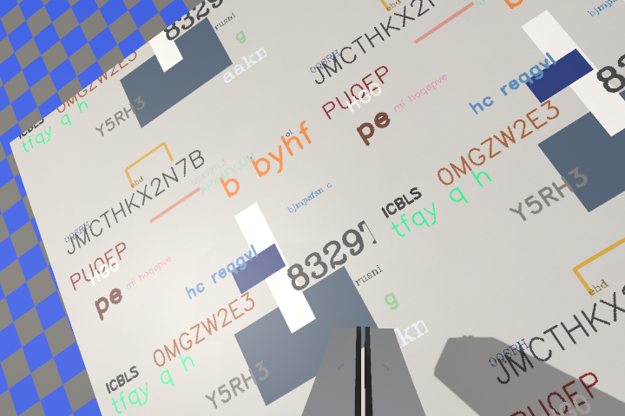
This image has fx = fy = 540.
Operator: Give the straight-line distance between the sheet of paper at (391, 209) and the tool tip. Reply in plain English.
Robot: It's 5 centimeters.
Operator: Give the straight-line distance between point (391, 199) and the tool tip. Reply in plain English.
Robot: It's 5 centimeters.
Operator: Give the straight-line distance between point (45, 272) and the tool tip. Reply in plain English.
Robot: It's 14 centimeters.
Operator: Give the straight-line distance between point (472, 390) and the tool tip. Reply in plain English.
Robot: It's 4 centimeters.
